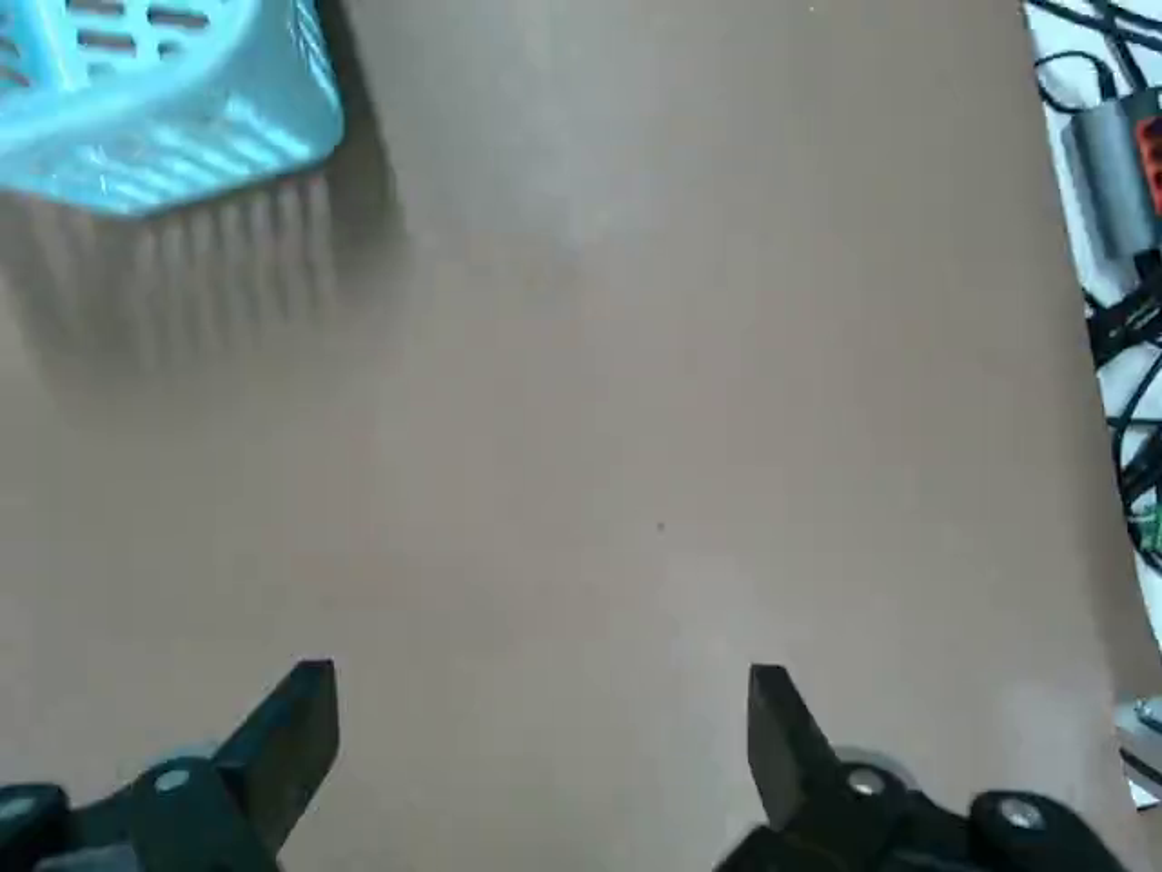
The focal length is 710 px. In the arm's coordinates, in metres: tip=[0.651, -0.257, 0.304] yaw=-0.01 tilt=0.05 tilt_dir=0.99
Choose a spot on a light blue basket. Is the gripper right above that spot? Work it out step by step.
Light blue basket: pixel (142, 108)
Spot straight below the gripper: (566, 486)
Gap right in the image ≈ -0.155 m
Gap up in the image ≈ 0.169 m
Image right, in the arm's axes = (cos(yaw), sin(yaw)) = (cos(-0.01), sin(-0.01)) = (1.000, -0.010)
Image up, in the arm's axes = (-sin(yaw), cos(yaw)) = (0.010, 1.000)
Move = gap right · image right + gap up · image up = -0.155 · (1.000, -0.010) + 0.169 · (0.010, 1.000) = (-0.153, 0.171) m
New position = tip + move = (0.651, -0.257) + (-0.153, 0.171) = (0.498, -0.086) m
Length of the move = √((-0.153)² + 0.171²) = 0.229 m
Lined up (within 0.02 m)? 0.229 ≥ 0.02, so no
